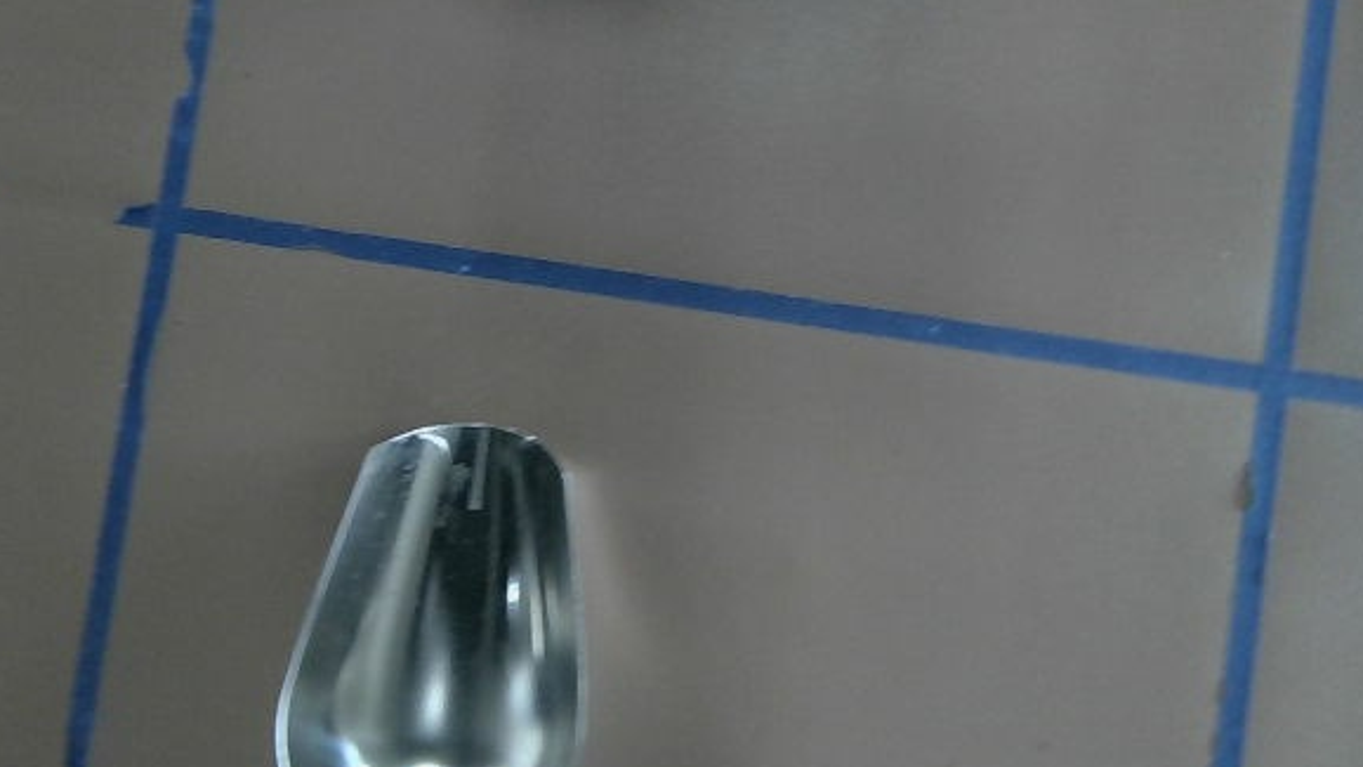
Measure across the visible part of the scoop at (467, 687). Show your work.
True size ~ 10.1 cm
Edge pixels: (281, 687), (585, 687)
Size in pixels = 585 - 281 = 304 px
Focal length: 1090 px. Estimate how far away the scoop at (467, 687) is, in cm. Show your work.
Depth = focal length * true size / size in pixels = 1090 * 10.1 / 304 = 36.2 cm
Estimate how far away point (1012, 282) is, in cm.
38.8
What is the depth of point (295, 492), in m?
0.398
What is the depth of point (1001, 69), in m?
0.392
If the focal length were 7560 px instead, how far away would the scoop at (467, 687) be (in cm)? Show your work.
Depth = focal length * true size / size in pixels = 7560 * 10.1 / 304 = 251.2 cm
